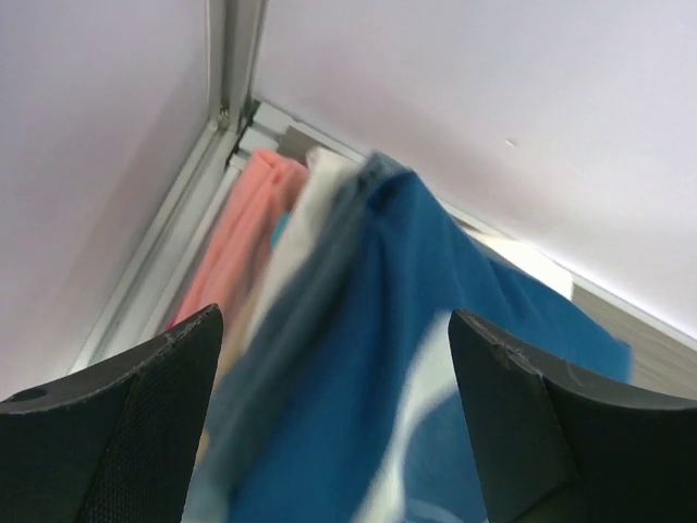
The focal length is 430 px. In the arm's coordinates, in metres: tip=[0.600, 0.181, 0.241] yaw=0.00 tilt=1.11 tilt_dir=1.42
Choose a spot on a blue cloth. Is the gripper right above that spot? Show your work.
Blue cloth: pixel (419, 269)
Going straight down, the gripper lands at: (302, 327)
Offset right in the image ≈ 0.051 m
Offset up in the image ≈ 0.026 m
Image right, in the arm's axes = (cos(yaw), sin(yaw)) = (cos(0.00), sin(0.00)) = (1.000, 0.000)
Image up, in the arm's axes = (-sin(yaw), cos(yaw)) = (0.000, 1.000)
Move = offset right × image right + offset up × image up = 0.051 × (1.000, 0.000) + 0.026 × (0.000, 1.000) = (0.051, 0.026) m
New position = tip + move = (0.600, 0.181) + (0.051, 0.026) = (0.651, 0.207) m
Length of the move = √(0.051² + 0.026²) = 0.057 m
Lined up (within 0.02 m)? 0.057 ≥ 0.02, so no
